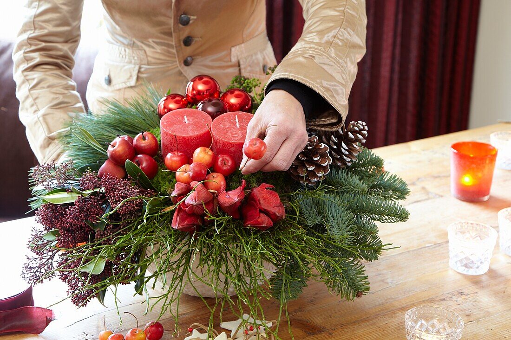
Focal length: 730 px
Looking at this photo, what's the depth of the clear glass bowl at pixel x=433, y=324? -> approximately 854 mm
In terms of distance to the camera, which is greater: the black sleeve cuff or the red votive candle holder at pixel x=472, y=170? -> the red votive candle holder
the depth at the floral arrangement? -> approximately 793 mm
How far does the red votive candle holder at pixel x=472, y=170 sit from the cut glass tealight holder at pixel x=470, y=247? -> approximately 226 mm
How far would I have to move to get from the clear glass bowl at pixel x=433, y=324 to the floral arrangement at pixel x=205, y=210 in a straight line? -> approximately 302 mm
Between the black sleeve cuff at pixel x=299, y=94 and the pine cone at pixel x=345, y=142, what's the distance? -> approximately 89 mm
